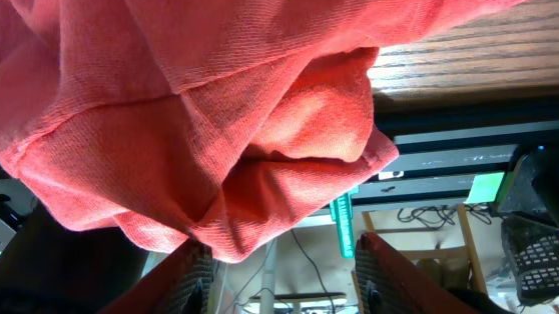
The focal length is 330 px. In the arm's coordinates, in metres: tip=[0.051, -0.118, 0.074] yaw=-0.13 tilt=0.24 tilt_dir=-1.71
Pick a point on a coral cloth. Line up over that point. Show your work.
Coral cloth: at (177, 104)
Where the gripper would land: (282, 146)
Error right in the picture ~ -0.030 m
Error up in the picture ~ 0.033 m
Picture right, in the arm's axes = (cos(yaw), sin(yaw)) = (cos(-0.13), sin(-0.13)) = (0.992, -0.130)
Picture up, in the arm's axes = (-sin(yaw), cos(yaw)) = (0.130, 0.992)
Move = error right * picture right + error up * picture up = -0.030 * (0.992, -0.130) + 0.033 * (0.130, 0.992) = (-0.025, 0.037) m
Target = tip + move = (0.051, -0.118) + (-0.025, 0.037) = (0.026, -0.081) m
Distance to move = sqrt((-0.025)**2 + 0.037**2) = 0.045 m
Lined up to begin with (within 0.02 m)? 0.045 >= 0.02, so no
